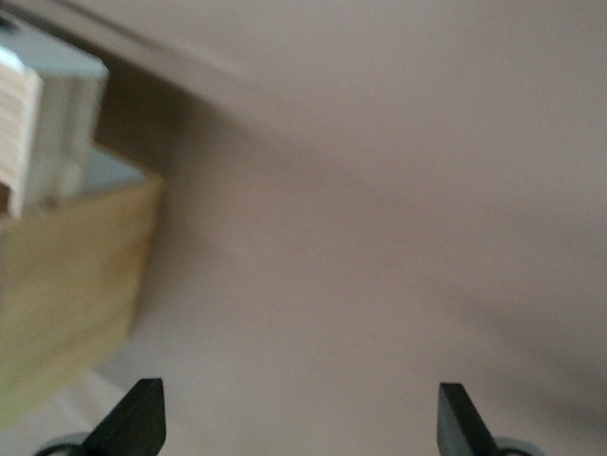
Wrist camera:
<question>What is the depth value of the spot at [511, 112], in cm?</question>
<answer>38.4 cm</answer>
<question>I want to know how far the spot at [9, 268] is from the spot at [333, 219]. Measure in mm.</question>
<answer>286 mm</answer>
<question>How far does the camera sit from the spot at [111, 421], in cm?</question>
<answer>12.9 cm</answer>
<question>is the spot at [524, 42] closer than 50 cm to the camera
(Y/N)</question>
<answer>Y</answer>
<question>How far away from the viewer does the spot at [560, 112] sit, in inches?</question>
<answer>14.6 in</answer>
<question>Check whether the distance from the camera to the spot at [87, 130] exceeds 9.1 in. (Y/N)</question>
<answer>Y</answer>
